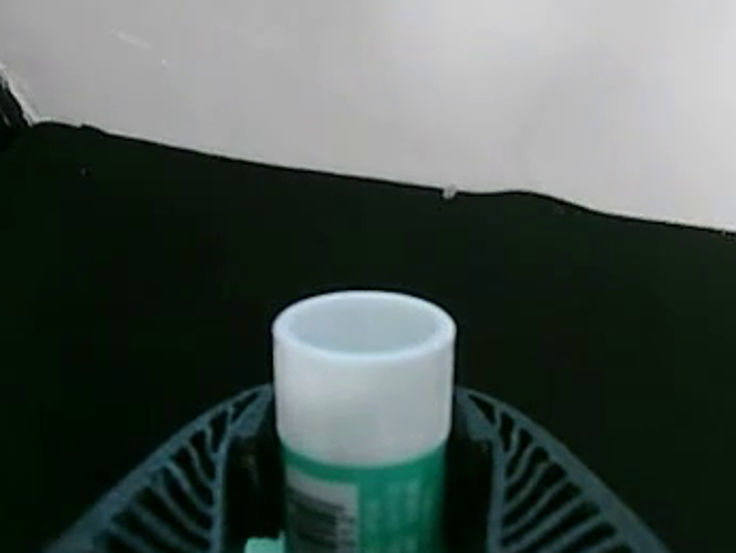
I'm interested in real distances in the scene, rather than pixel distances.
[request] How far is the point at [651, 233] from the point at [235, 161]?
[reply] 24.5 centimetres or so.
[request] How far into the scene is the point at [184, 122], counting from the camera?
[reply] That's 54.3 centimetres.
[request] In the actual world, the point at [314, 368] is how far from the point at [184, 122]?
[reply] That's roughly 45.2 centimetres.
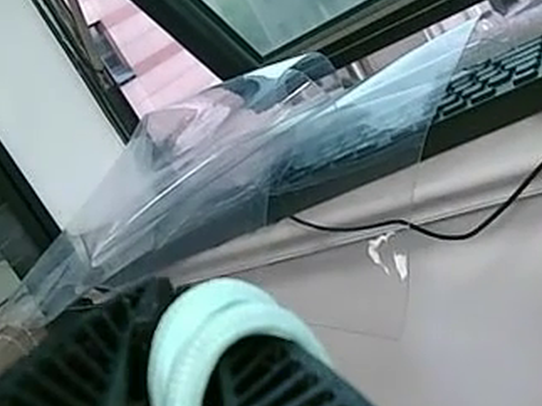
[request] How far is the point at [135, 83] from the point at [126, 81]?
[reply] 1.4 centimetres or so.
[request] How far into the scene is the point at [62, 5], counting from the camera?
[reply] That's 77.7 centimetres.
[request] In the actual world, the point at [220, 138] is how far from the point at [83, 109]?
[reply] That's roughly 17.8 centimetres.
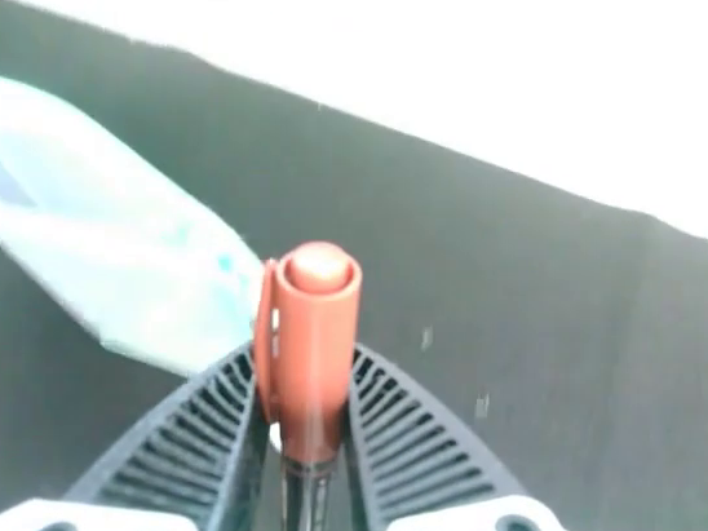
[request] How far is the point at [354, 394] from the point at [603, 314]?
[reply] 36.7 centimetres or so.
[request] How far into the scene is the point at [354, 394], counting from the camera?
[reply] That's 11.3 centimetres.
[request] In the actual world, the point at [145, 18] is how far from the point at [65, 474]?
[reply] That's roughly 39.2 centimetres.
